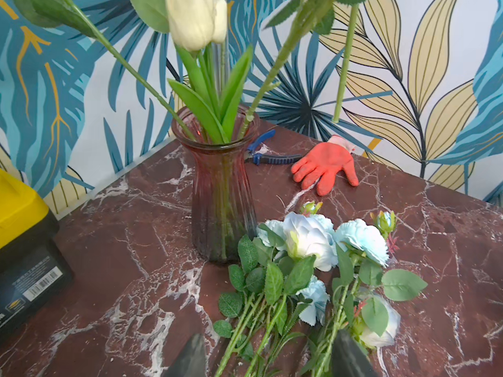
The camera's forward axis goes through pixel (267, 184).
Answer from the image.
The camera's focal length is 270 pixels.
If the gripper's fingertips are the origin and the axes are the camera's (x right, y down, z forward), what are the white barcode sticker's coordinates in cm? (-28.2, 5.8, 26.3)
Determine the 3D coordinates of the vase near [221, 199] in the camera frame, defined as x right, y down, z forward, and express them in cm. (-6.0, 1.5, 35.1)
